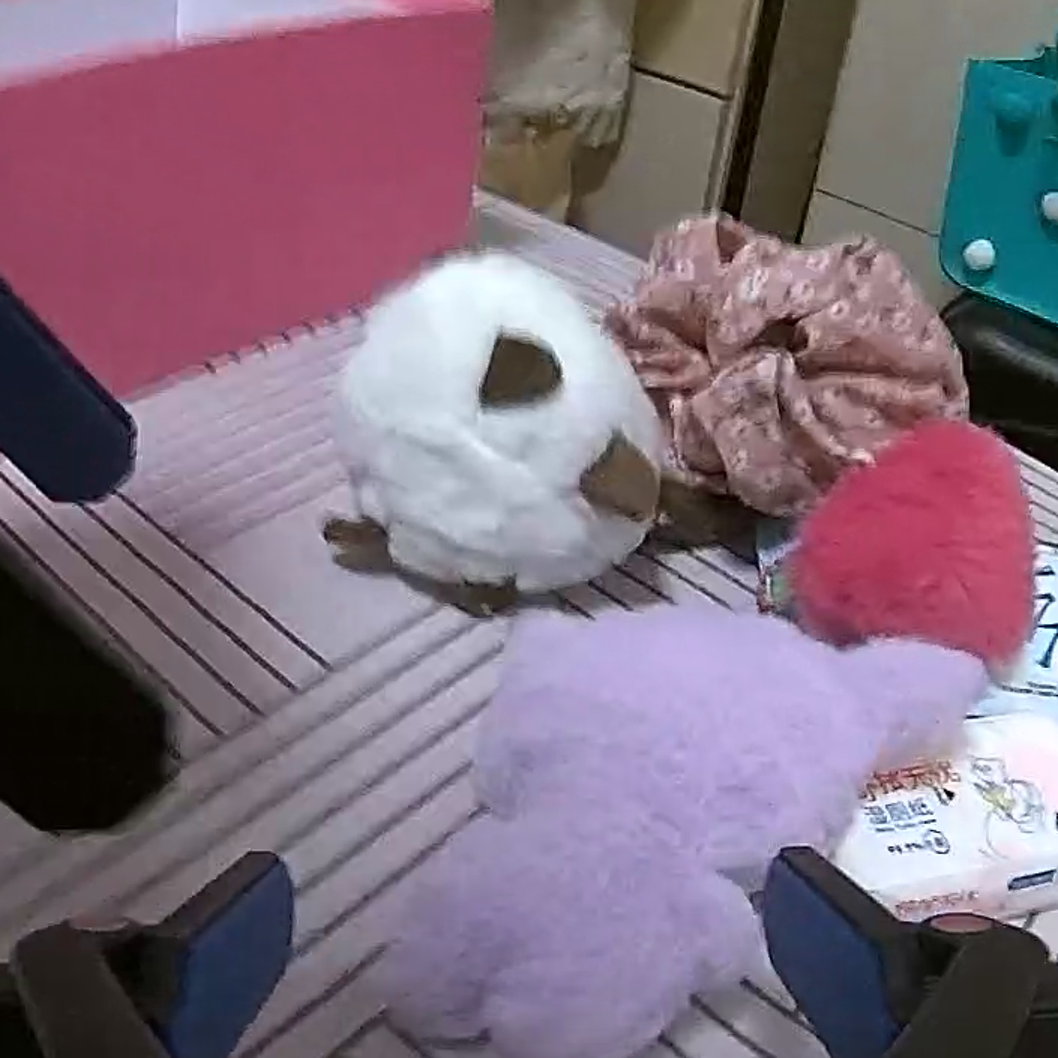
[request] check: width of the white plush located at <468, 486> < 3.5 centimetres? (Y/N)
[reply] N
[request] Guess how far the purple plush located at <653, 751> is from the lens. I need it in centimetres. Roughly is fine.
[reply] Estimated at 19 centimetres.
